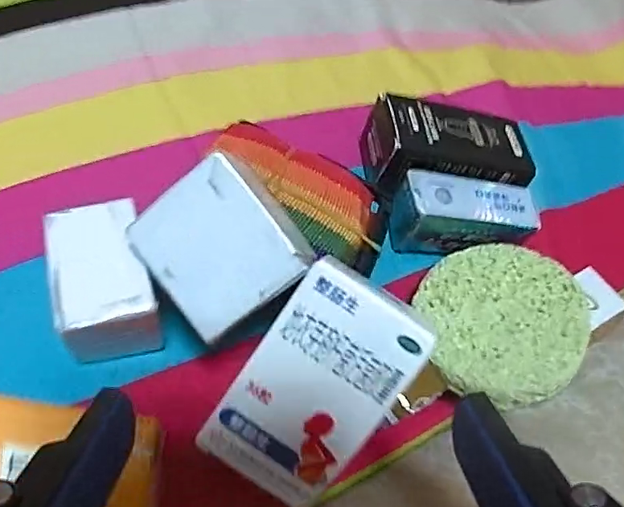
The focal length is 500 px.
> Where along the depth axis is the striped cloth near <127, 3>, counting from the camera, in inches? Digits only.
11.2
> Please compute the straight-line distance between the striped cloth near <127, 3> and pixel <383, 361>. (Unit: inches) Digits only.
11.3
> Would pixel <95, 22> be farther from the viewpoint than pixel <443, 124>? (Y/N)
Y
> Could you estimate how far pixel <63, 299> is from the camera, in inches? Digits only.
5.4
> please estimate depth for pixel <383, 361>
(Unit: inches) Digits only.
5.1
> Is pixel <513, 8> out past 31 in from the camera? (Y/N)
N
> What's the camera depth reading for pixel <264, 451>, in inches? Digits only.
5.3
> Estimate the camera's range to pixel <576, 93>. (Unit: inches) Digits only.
15.1
